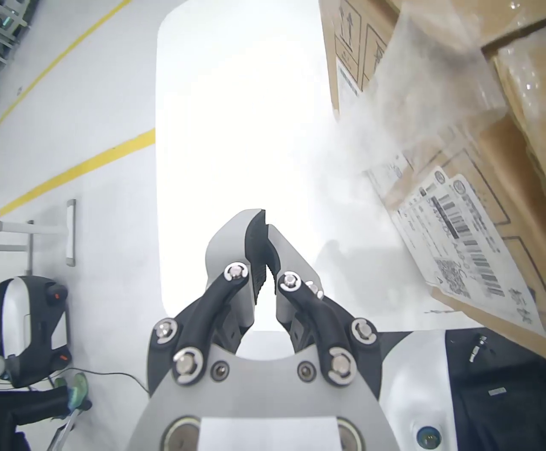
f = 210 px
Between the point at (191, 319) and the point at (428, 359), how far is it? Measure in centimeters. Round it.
~54 centimeters
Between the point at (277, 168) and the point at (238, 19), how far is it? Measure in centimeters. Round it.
~27 centimeters
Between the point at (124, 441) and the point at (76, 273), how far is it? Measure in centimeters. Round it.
~110 centimeters
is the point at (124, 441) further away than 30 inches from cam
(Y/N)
Y
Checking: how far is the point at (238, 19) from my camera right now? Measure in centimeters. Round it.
~31 centimeters
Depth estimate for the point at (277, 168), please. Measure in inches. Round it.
~10 inches
